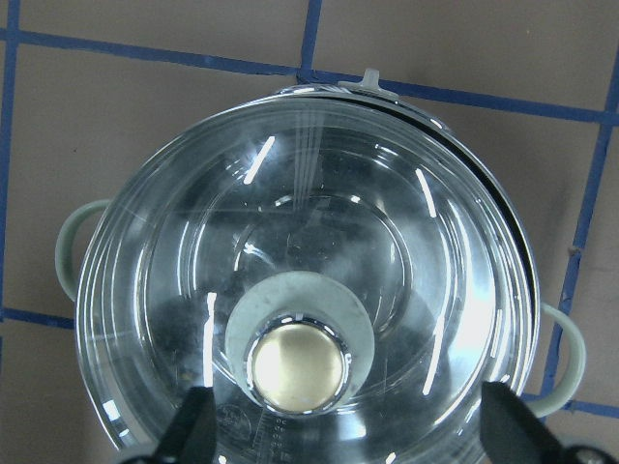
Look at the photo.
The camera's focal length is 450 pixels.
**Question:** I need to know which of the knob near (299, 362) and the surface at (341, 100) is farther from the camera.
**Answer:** surface at (341, 100)

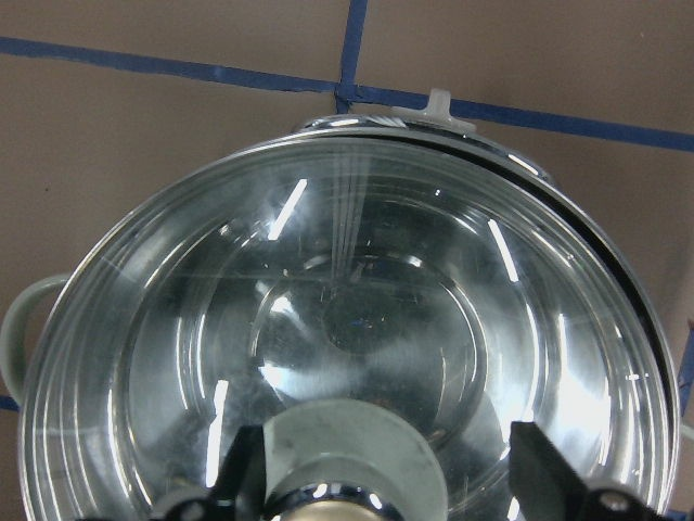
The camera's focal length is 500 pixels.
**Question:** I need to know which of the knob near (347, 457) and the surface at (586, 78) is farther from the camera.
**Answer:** surface at (586, 78)

